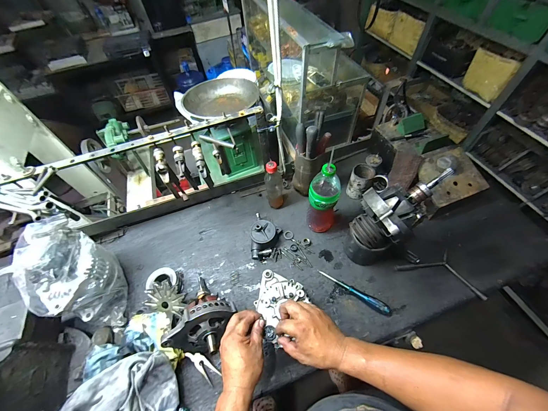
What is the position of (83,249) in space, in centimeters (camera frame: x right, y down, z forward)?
(-46.6, 10.8, 57.6)

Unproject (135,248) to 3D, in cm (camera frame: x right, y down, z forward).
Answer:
(-44.9, 14.1, 76.1)

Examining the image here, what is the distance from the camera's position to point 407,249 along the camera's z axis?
0.679 m

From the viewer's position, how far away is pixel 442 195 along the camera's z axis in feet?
2.282

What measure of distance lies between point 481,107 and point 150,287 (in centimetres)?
190.0

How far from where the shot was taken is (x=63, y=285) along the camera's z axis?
0.530 meters

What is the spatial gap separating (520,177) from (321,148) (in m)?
1.360

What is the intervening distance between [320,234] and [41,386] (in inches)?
28.71

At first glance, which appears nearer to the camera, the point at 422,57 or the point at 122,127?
the point at 122,127

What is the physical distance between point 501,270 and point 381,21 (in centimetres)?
187.5

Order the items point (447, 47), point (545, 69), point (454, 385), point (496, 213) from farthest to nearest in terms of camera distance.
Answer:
1. point (447, 47)
2. point (545, 69)
3. point (496, 213)
4. point (454, 385)

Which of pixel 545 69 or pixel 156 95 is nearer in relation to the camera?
pixel 545 69

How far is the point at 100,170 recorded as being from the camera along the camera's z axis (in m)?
0.860

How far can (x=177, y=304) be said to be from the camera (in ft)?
2.001

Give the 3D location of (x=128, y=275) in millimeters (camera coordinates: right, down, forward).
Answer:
(-439, 212, 709)

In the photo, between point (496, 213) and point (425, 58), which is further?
point (425, 58)

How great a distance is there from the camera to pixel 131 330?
1.945 ft

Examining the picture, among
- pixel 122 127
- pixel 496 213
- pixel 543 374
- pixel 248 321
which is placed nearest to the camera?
pixel 248 321

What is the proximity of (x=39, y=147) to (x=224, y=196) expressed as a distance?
768 mm

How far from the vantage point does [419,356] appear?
1.258 ft

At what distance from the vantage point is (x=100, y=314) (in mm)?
604

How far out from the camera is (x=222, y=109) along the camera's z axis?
2.600 ft

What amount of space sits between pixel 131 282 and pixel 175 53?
2.439 metres
